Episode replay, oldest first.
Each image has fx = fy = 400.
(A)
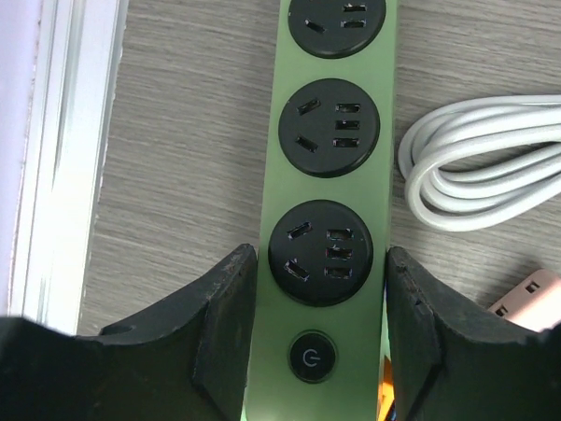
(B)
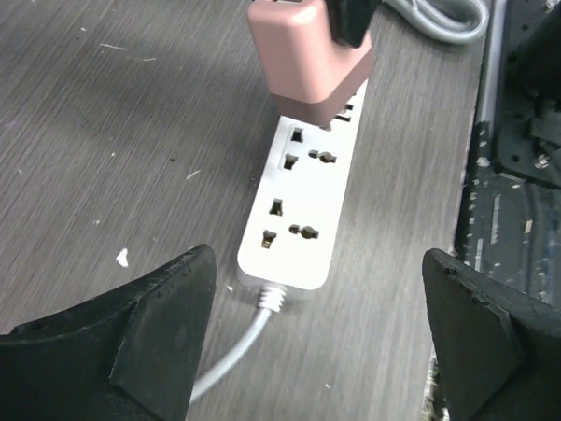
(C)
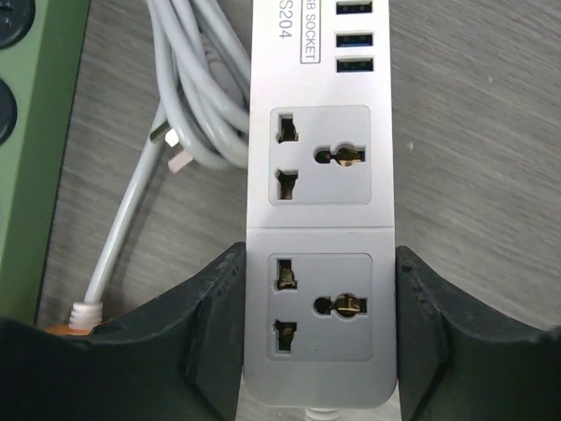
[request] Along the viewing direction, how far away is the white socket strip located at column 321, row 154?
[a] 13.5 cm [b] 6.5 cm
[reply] [a]
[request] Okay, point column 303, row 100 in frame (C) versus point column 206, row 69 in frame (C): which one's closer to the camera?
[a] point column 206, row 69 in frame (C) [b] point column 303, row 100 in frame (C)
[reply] [b]
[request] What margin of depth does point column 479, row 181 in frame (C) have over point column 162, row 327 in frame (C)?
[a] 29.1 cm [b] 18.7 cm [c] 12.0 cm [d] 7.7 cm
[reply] [c]
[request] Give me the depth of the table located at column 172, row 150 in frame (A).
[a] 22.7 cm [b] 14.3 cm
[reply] [a]
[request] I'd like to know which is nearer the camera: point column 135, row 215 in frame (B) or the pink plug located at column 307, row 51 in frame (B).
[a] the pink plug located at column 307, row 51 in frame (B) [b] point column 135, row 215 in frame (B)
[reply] [a]
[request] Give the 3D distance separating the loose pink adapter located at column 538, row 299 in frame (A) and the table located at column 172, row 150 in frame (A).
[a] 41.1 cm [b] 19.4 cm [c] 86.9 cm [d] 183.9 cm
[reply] [b]
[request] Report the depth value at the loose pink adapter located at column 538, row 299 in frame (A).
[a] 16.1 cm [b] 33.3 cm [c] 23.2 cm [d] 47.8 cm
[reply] [a]
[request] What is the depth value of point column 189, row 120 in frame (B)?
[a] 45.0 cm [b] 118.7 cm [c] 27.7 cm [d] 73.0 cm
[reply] [c]
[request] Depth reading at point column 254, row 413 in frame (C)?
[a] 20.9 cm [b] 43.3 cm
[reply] [a]
